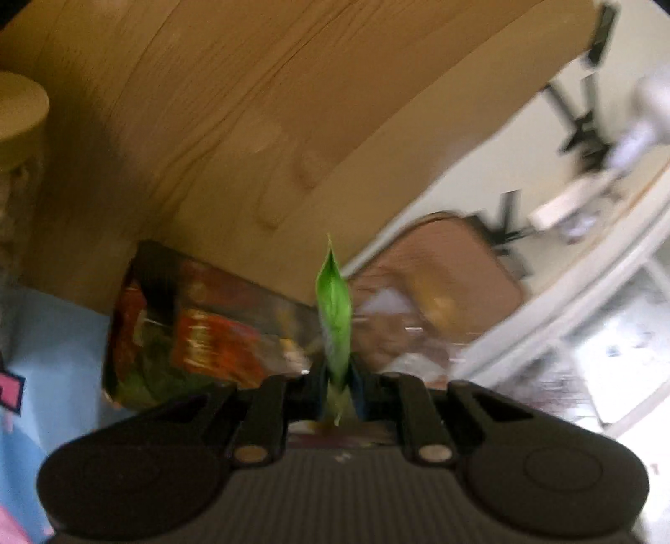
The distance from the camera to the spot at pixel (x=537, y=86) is 206 mm.
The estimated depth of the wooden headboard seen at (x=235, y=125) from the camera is 187 mm.
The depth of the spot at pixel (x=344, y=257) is 317 mm.
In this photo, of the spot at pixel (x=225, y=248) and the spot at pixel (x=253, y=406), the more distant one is the spot at pixel (x=225, y=248).
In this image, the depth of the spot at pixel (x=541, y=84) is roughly 206 mm.
